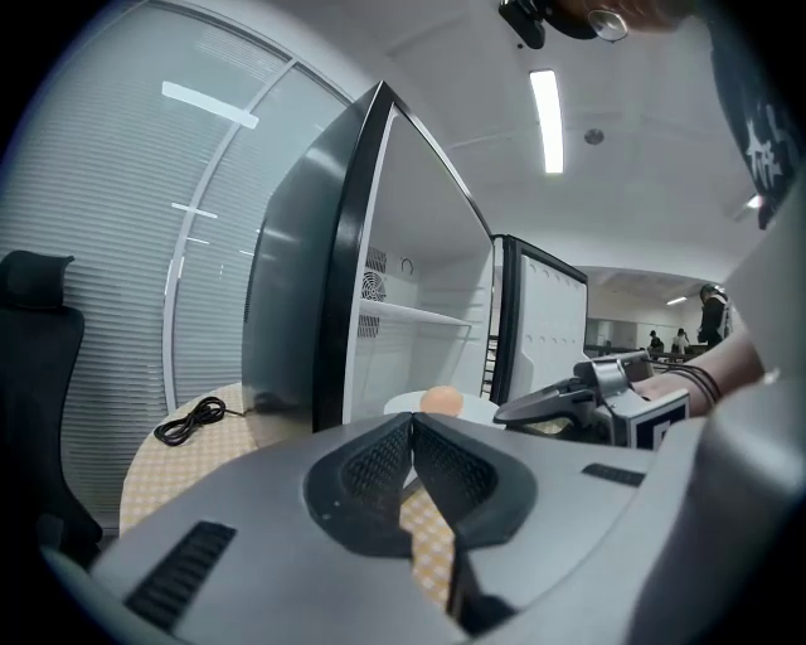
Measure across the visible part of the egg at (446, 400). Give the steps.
Real span: about 5.5 cm
Edge pixels: (421, 397), (463, 402)
Span in the image = sqrt((463 - 421)^2 + (402 - 397)^2) = 42 px
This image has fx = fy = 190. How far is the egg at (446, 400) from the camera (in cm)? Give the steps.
Depth = focal length * real span / span in the image = 190 * 5.5 / 42 = 24.9 cm
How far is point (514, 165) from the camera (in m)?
2.128
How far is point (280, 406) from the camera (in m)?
0.147
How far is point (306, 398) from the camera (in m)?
0.112
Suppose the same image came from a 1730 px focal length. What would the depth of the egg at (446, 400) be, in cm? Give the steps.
Depth = focal length * real span / span in the image = 1730 * 5.5 / 42 = 226.5 cm
